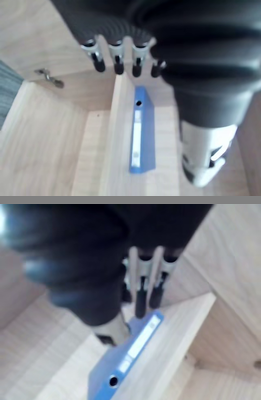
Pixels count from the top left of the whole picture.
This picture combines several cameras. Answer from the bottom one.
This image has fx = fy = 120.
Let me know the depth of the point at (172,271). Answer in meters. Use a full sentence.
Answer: Along the camera's viewing axis, the point at (172,271) is 0.124 meters out.
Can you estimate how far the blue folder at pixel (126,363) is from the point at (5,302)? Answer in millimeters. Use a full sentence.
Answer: The real-world distance between the point at (5,302) and the blue folder at pixel (126,363) is approximately 333 millimeters.
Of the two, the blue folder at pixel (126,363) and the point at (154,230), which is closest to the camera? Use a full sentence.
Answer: Of the blue folder at pixel (126,363) and the point at (154,230), nearest the camera position is the point at (154,230).
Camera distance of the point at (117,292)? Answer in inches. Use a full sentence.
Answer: The point at (117,292) sits 2.8 inches from the camera.
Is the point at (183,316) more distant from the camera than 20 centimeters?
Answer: Yes
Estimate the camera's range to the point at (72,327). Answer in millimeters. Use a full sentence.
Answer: The distance from the camera to the point at (72,327) is 467 millimeters.
